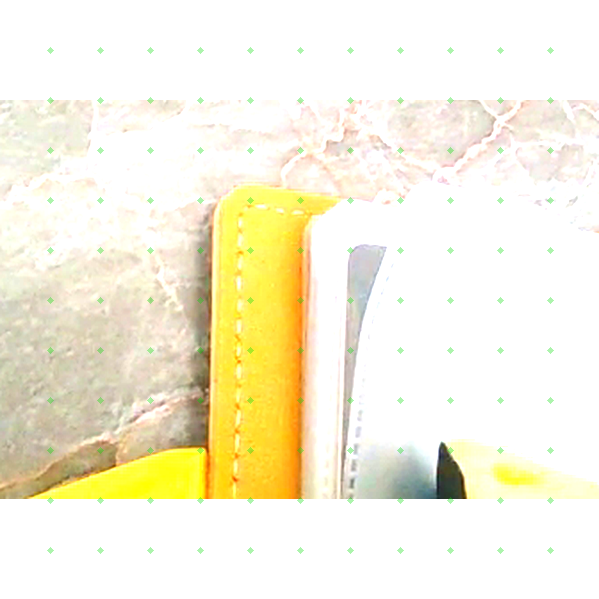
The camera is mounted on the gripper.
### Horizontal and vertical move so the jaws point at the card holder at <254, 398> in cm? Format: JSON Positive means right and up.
{"right_cm": -1.1, "up_cm": 1.1}

